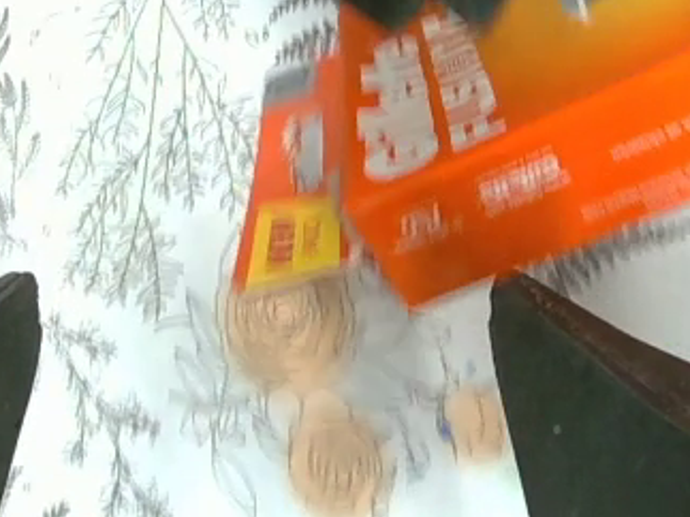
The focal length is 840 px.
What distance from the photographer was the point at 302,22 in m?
0.23

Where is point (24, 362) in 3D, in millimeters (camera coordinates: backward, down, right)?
(-136, 17, -53)

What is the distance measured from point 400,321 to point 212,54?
0.310 feet

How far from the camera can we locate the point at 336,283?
0.23 meters

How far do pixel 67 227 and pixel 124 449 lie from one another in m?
0.07

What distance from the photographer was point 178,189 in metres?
0.24

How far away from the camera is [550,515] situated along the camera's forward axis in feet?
0.41

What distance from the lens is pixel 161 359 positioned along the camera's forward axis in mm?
246

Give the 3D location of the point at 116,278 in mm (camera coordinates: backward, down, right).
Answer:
(-250, 6, -69)

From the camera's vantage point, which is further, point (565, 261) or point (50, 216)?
point (50, 216)

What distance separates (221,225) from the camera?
24.1 centimetres

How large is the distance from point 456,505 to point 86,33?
17.5cm

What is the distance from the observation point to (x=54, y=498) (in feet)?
0.84

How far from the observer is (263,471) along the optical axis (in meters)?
0.24

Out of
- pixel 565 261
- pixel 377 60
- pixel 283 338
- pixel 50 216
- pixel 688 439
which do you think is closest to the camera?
pixel 688 439

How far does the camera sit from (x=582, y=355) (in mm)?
110

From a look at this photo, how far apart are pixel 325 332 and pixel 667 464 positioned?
0.15m

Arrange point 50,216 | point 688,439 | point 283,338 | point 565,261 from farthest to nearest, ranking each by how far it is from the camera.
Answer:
point 50,216, point 283,338, point 565,261, point 688,439

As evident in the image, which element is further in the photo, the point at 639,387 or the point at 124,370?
the point at 124,370

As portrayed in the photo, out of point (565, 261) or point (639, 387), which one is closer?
point (639, 387)

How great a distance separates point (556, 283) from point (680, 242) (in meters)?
0.03

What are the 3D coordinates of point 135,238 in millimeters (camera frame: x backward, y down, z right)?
(-249, -6, -63)

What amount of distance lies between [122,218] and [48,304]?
0.122 ft
